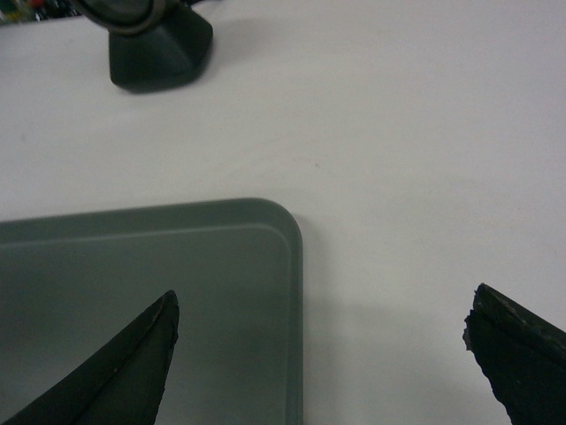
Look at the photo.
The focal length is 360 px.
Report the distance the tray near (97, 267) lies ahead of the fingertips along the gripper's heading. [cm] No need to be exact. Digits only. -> 10
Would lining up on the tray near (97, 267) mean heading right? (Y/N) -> N
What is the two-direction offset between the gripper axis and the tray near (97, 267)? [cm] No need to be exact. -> 13 to the left and 7 down
